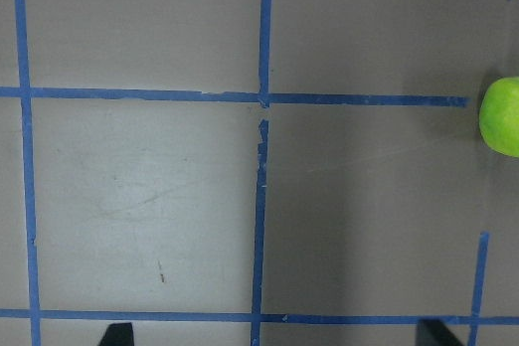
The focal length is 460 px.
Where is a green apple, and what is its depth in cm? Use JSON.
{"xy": [515, 115], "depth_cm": 40.4}
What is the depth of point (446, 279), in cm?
49.8
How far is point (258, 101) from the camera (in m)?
0.464
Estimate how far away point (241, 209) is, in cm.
48.4
